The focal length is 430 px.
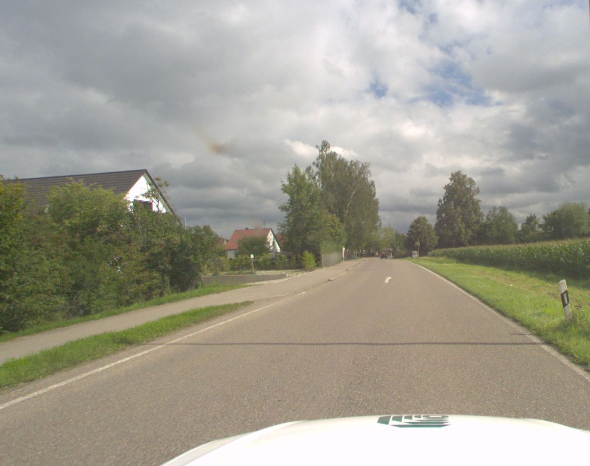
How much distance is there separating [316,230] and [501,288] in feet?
90.2

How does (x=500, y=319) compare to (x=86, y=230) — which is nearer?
(x=500, y=319)

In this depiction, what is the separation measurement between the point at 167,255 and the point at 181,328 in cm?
1281

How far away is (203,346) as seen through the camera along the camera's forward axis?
8.10m

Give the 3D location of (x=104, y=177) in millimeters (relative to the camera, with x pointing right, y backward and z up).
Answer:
(-13987, -39203, 4195)

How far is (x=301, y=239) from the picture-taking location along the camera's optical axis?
138 ft

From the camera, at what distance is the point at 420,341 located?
693 cm

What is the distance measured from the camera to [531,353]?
5.70m

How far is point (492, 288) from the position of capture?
1561 centimetres

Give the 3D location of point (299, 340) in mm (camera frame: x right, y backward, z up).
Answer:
(151, -7834, -1877)

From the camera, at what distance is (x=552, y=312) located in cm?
869

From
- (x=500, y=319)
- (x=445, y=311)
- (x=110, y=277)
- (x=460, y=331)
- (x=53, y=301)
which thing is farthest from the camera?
(x=110, y=277)

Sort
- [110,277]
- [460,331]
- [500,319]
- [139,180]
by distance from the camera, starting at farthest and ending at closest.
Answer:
[139,180] → [110,277] → [500,319] → [460,331]

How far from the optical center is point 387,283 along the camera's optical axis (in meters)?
20.9

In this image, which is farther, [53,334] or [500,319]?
[53,334]

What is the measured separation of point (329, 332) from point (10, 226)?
36.2 feet

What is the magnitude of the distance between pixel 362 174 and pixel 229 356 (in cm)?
6233

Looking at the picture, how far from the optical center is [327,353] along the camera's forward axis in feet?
21.8

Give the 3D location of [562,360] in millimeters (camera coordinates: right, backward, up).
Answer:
(3614, -5168, -1719)

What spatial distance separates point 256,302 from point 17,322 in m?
6.28

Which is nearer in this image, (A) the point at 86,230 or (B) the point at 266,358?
(B) the point at 266,358

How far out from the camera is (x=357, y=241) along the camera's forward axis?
76.2m

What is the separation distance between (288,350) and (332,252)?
40.5m
